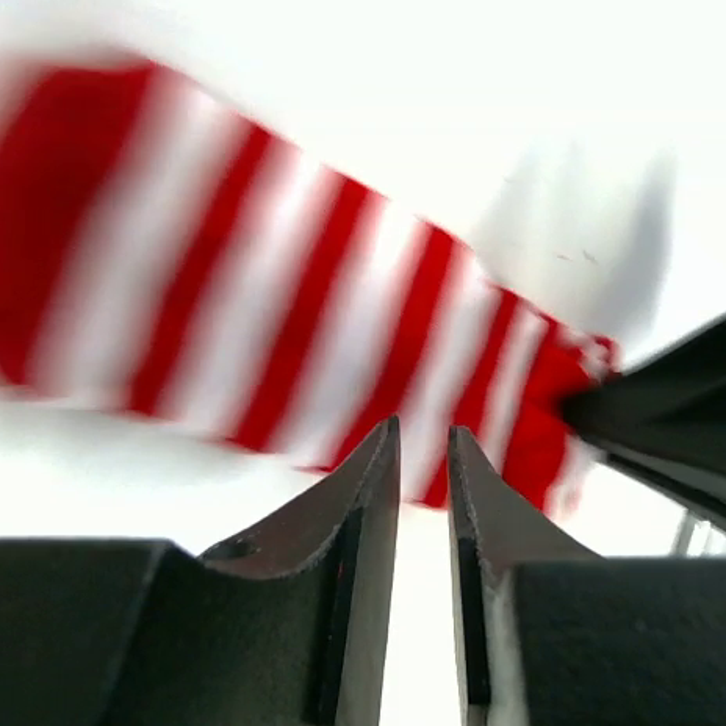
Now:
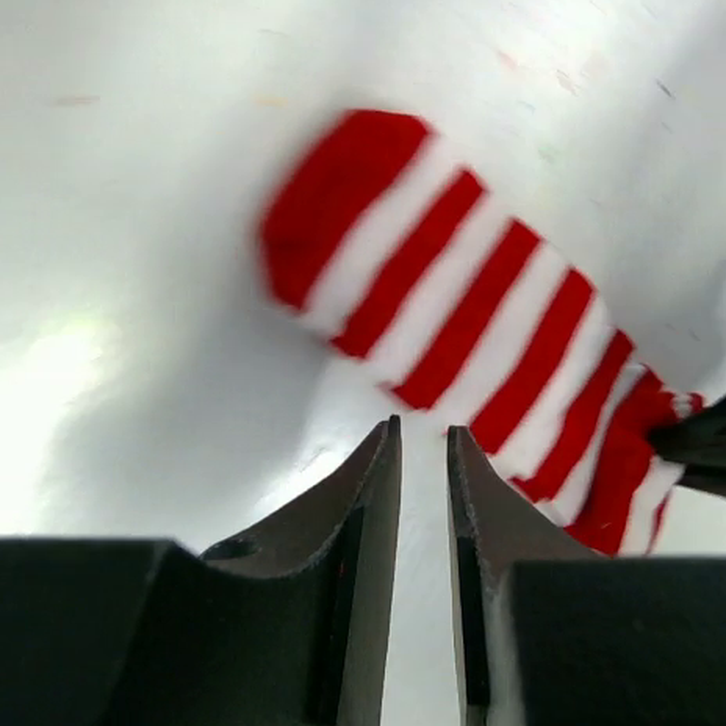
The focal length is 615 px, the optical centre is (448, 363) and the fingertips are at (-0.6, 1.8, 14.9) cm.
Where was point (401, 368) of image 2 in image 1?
[217, 412]
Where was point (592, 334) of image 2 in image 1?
[470, 303]
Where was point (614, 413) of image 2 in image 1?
[513, 394]
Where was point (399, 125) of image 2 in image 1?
[127, 80]
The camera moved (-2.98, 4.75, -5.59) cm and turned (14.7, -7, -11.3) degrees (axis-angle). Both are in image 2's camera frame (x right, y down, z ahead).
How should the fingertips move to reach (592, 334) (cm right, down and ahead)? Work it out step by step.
Match in image 1: (470, 303)
Lens distortion: small
Corrected for the turn = (470, 303) rotated by (-14.7, 7, 11.3) degrees = (542, 474)
Shift in y = 474 - 334 = 140 px
Pixels from centre = 474 - 363 = 111 px
Depth = (focal length * move down - pixels from centre * move ahead) / shift = (615 * 4.75 - 111 * (-5.59)) / 140 = (2921.25 - (-620.49)) / 140 = 3541.74 / 140 = 25.3 cm
Right of the camera = (x - centre x) * depth / focal length = (592 - 448) * 25.3 / 615 = 5.9 cm
Down from the camera = (y - centre y) * depth / focal length = (334 - 363) * 25.3 / 615 = -1.2 cm
From the fingertips = (right, down, depth) - fingertips = (5.9, -1.2, 25.3) - (-0.6, 1.8, 14.9) = (6.5, -3.0, 10.4) cm
Between the fingers? no
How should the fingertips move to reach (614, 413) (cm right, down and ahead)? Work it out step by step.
Match in image 1: (513, 394)
Lens distortion: small
Corrected for the turn = (513, 394) rotated by (-14.7, 7, 11.3) degrees = (571, 581)
Shift in y = 581 - 413 = 168 px
Pixels from centre = 581 - 363 = 218 px
Depth = (focal length * move down - pixels from centre * move ahead) / shift = (615 * 4.75 - 218 * (-5.59)) / 168 = (2921.25 - (-1218.62)) / 168 = 4139.87 / 168 = 24.6 cm
Right of the camera = (x - centre x) * depth / focal length = (614 - 448) * 24.6 / 615 = 6.6 cm
Down from the camera = (y - centre y) * depth / focal length = (413 - 363) * 24.6 / 615 = 2.0 cm
From the fingertips = (right, down, depth) - fingertips = (6.6, 2.0, 24.6) - (-0.6, 1.8, 14.9) = (7.2, 0.2, 9.7) cm
Between the fingers? no
